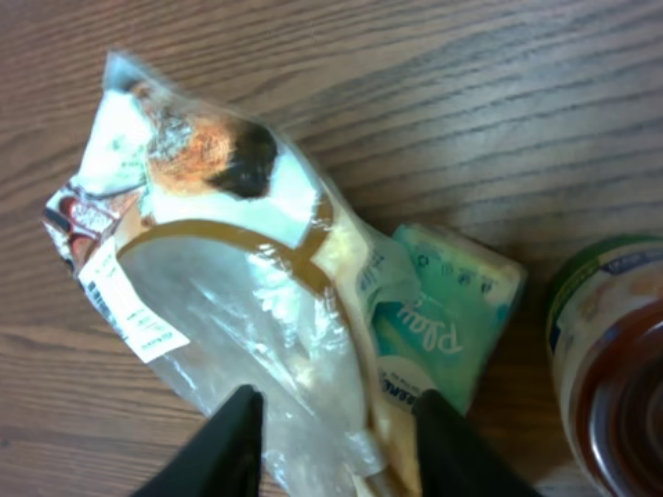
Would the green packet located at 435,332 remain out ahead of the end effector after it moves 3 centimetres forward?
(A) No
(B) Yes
(B)
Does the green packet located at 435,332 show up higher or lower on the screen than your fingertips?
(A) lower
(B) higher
(B)
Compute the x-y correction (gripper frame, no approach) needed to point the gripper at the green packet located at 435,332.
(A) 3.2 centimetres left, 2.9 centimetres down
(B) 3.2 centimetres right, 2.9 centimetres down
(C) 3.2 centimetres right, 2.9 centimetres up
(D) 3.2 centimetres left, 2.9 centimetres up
(B)
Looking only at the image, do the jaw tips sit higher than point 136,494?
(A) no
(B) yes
(B)
